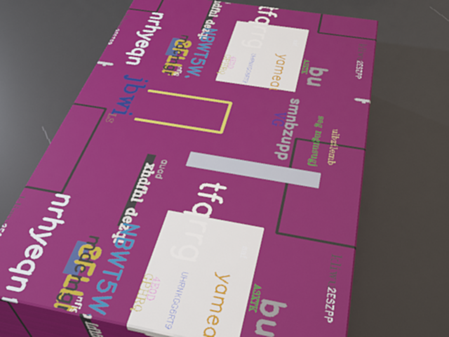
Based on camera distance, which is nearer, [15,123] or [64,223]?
[64,223]

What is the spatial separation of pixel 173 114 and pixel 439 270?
165mm

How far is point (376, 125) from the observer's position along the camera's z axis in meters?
0.374

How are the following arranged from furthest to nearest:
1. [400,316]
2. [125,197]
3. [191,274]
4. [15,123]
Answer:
[15,123]
[400,316]
[125,197]
[191,274]

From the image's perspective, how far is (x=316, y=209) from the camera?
25.9 centimetres

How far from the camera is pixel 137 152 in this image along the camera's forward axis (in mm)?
283

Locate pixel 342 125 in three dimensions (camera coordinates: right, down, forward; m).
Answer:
(0.061, -0.022, 0.293)

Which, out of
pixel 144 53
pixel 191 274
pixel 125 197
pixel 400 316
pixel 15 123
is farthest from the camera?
pixel 15 123

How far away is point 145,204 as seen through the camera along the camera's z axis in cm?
26.2

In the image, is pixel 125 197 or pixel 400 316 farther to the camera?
pixel 400 316

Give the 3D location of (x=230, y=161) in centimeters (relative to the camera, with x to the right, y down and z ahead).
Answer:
(0.3, -0.3, 27.8)

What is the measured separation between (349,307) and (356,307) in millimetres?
67

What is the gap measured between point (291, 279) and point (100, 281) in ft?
0.262

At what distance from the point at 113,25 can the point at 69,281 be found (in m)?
0.267

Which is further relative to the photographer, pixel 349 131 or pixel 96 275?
pixel 349 131

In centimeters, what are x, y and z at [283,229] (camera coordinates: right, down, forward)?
(2.6, 2.7, 25.2)

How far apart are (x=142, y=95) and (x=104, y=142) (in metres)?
0.038

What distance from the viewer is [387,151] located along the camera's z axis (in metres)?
0.359

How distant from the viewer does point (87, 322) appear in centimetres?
23.1

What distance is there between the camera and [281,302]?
22.9cm

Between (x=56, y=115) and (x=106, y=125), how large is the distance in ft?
0.343

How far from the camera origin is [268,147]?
0.284m

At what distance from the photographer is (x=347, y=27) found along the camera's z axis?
0.346 meters
